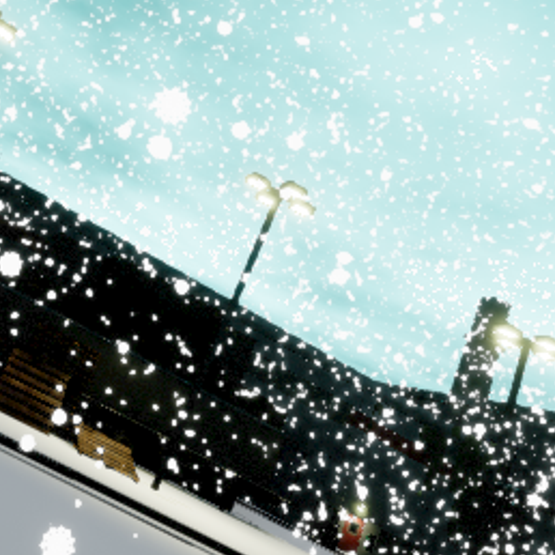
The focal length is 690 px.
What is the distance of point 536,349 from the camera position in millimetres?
27741

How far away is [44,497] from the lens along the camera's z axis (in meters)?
11.8

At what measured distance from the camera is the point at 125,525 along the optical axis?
45.1ft

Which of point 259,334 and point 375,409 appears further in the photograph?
point 375,409

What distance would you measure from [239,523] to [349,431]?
26.6 meters

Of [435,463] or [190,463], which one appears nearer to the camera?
[190,463]

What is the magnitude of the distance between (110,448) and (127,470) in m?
0.99

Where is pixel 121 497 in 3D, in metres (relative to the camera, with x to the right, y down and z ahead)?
(-3.53, 4.66, 15.72)

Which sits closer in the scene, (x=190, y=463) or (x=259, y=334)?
(x=190, y=463)

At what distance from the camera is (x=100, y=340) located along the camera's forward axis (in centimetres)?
2851

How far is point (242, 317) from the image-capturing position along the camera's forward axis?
4832cm

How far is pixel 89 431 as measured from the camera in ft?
69.0

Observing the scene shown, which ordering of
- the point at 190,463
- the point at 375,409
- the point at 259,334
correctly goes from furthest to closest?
the point at 375,409 → the point at 259,334 → the point at 190,463

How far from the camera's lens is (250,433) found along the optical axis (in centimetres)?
3157

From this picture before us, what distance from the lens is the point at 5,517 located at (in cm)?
901

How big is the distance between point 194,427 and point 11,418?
12.2m

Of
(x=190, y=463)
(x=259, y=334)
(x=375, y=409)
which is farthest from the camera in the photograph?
(x=375, y=409)

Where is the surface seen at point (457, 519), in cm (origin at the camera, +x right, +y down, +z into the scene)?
(1152, 1599, 5554)

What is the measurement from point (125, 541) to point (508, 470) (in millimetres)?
55705

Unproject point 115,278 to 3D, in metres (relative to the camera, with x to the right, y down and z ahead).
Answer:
(-8.05, -0.02, 33.33)

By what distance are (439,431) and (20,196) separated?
34.0 m

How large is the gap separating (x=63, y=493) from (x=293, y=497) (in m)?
38.0

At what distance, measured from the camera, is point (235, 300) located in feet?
72.8
